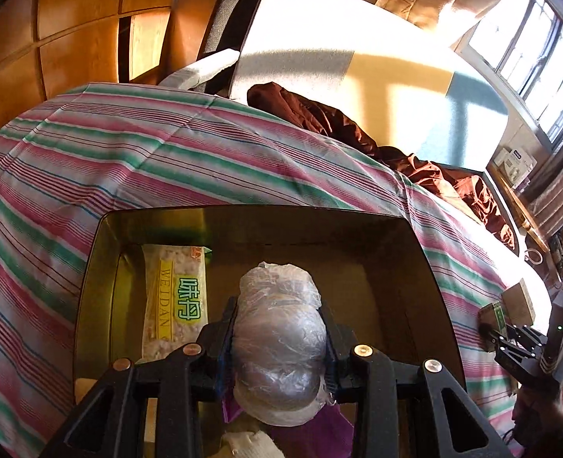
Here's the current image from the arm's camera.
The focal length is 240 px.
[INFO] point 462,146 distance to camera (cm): 74.9
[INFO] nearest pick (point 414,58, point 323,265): point 323,265
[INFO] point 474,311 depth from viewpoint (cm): 25.3
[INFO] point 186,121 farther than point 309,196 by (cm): 4.2
